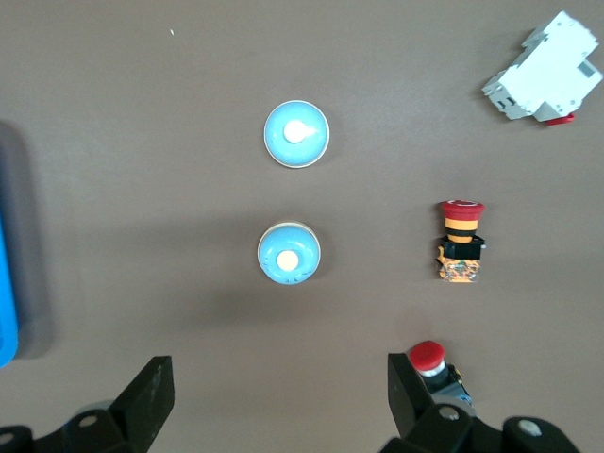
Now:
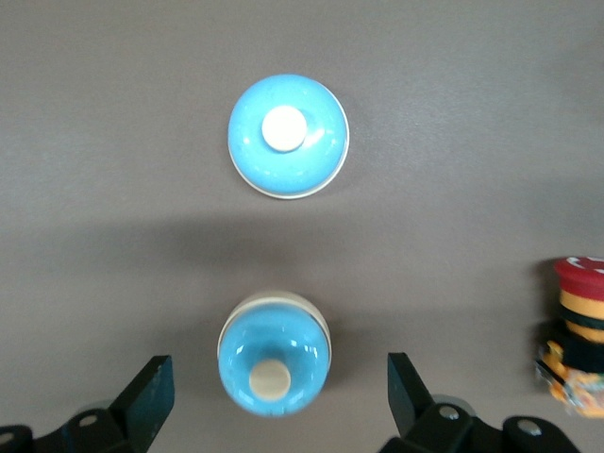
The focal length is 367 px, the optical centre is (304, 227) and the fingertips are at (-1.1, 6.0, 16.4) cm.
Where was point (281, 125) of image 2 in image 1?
[293, 129]
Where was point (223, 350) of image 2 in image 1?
[261, 250]
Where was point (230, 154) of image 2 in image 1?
[265, 143]
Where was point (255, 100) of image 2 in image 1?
[280, 116]
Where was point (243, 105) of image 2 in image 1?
[274, 118]
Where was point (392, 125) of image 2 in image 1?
[354, 126]
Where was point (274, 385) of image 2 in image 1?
[290, 264]
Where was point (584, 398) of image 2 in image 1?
[452, 273]
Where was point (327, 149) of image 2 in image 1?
[317, 141]
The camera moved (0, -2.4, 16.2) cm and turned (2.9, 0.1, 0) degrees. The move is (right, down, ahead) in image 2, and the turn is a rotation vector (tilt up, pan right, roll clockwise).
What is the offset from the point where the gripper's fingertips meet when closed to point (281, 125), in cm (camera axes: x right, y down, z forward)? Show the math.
Match in image 1: (293, 129)
Lens distortion: small
Corrected for the turn = (293, 129) rotated by (-2.9, -0.1, 0) degrees = (292, 149)
Shift in y = 149 - 125 = 24 px
Pixels from centre = 149 - 227 = -78 px
Depth = (focal length * move down - pixels from centre * move ahead) / shift = (367 * (-2.4) - (-78) * 16.2) / 24 = (-880.8 - (-1263.6)) / 24 = 382.8 / 24 = 16.0 cm
Right of the camera = (x - centre x) * depth / focal length = (281 - 304) * 16.0 / 367 = -1.0 cm
Down from the camera = (y - centre y) * depth / focal length = (125 - 227) * 16.0 / 367 = -4.4 cm
From the fingertips = (right, down, depth) - fingertips = (-1.0, -4.4, 16.0) - (-1.1, 6.0, 16.4) = (0.1, -10.4, -0.4) cm
If I closed now, would that point be between the fingertips? no
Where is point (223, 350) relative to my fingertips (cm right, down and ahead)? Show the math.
Match in image 1: (261, 250)
Lens distortion: small
Corrected for the turn = (261, 250) rotated by (-2.9, -0.1, 0) degrees = (260, 269)
Shift in y = 269 - 350 = -81 px
Pixels from centre = 269 - 227 = 42 px
Depth = (focal length * move down - pixels from centre * move ahead) / shift = (367 * (-2.4) - 42 * 16.2) / (-81) = (-880.8 - 680.4) / (-81) = -1561.2 / (-81) = 19.3 cm
Right of the camera = (x - centre x) * depth / focal length = (223 - 304) * 19.3 / 367 = -4.3 cm
Down from the camera = (y - centre y) * depth / focal length = (350 - 227) * 19.3 / 367 = 6.5 cm
From the fingertips = (right, down, depth) - fingertips = (-4.3, 6.5, 19.3) - (-1.1, 6.0, 16.4) = (-3.2, 0.5, 2.9) cm
If I closed now, would that point be between the fingertips? no
